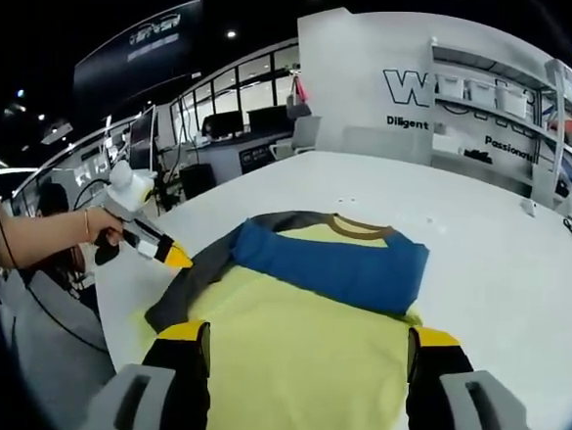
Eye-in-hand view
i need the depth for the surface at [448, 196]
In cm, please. 49.5 cm.
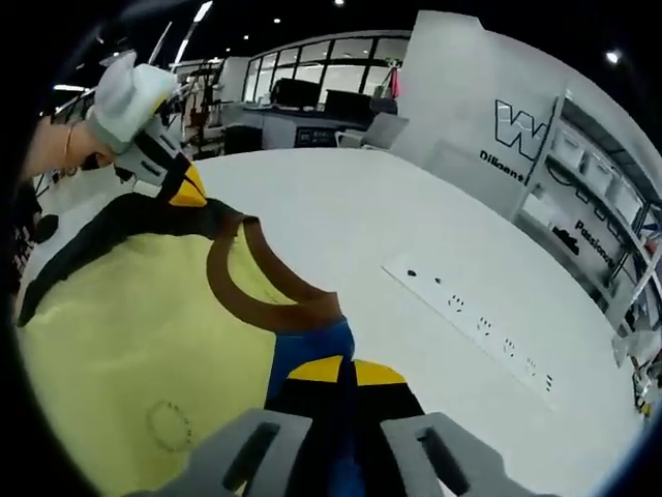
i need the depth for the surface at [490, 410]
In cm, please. 14.9 cm.
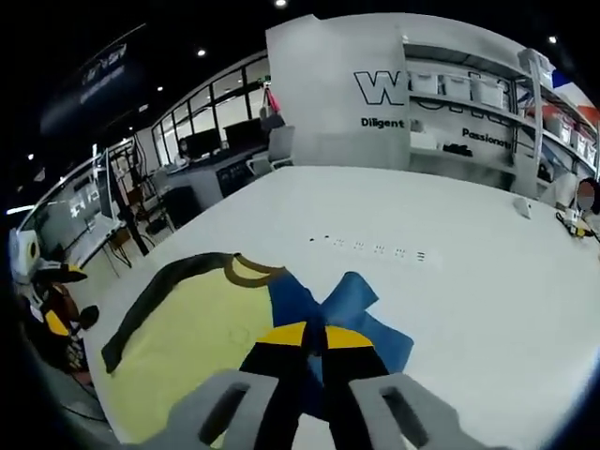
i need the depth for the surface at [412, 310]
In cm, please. 15.5 cm.
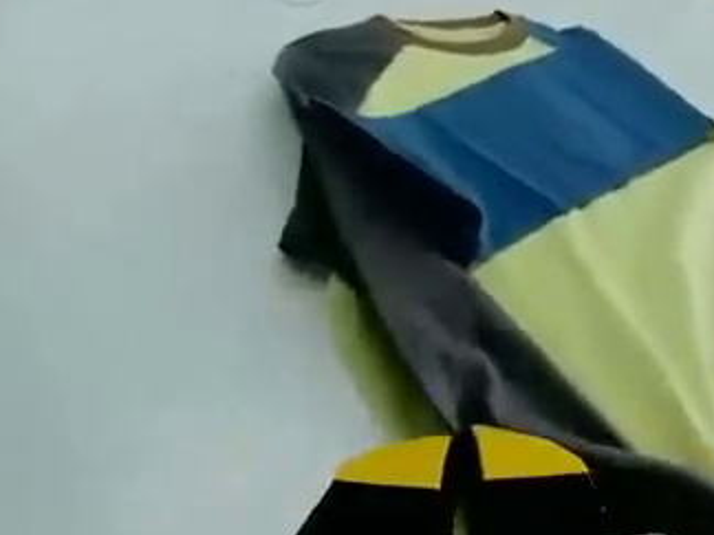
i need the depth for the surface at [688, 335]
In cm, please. 16.2 cm.
